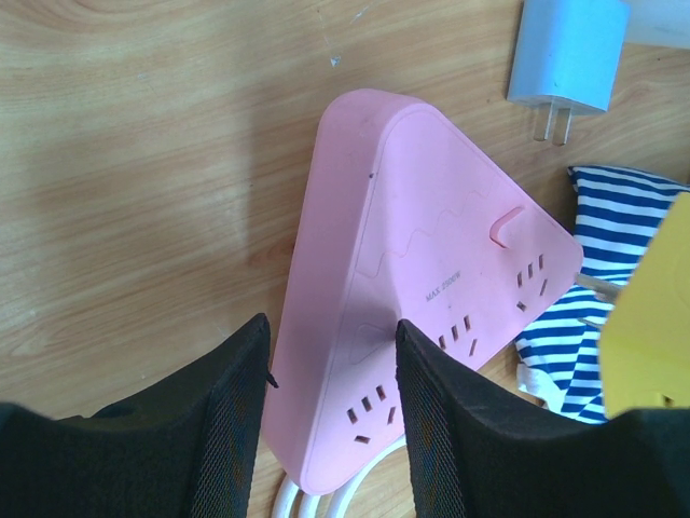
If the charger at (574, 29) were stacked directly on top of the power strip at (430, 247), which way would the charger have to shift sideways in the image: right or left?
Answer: left
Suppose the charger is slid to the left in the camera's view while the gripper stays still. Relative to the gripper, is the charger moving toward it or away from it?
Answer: toward it
